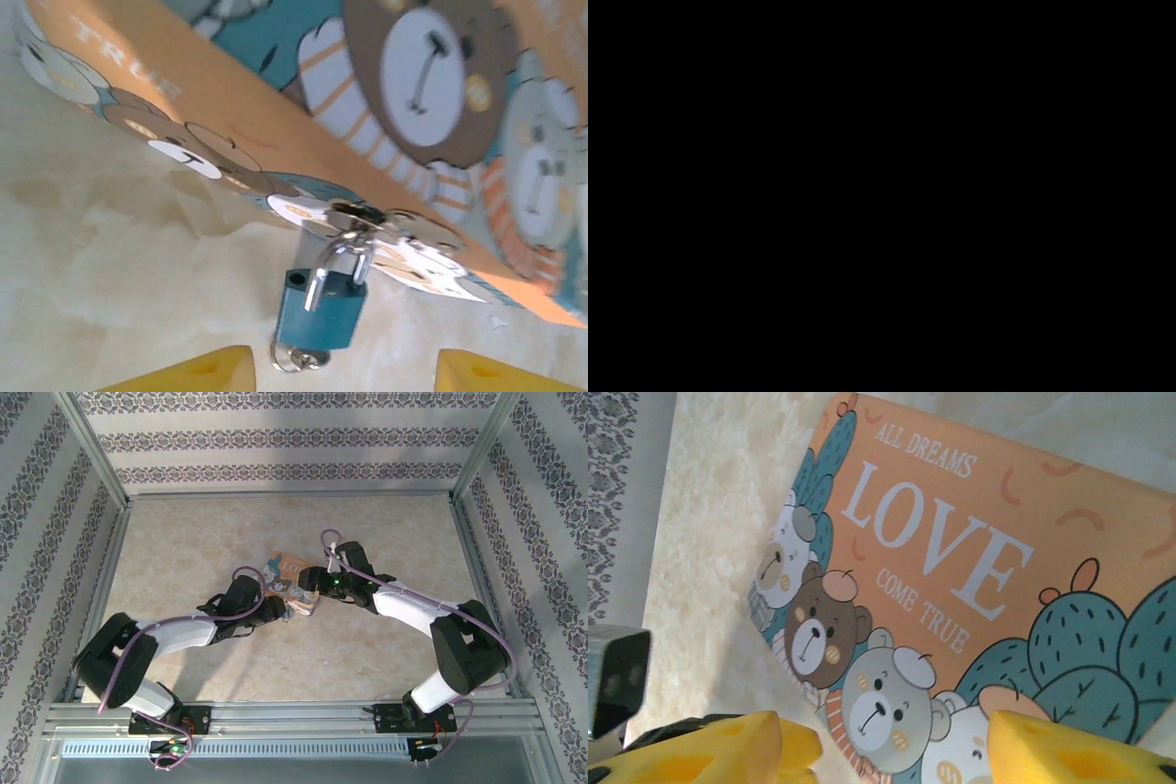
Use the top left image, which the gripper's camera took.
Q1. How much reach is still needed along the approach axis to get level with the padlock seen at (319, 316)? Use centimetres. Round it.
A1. Around 3 cm

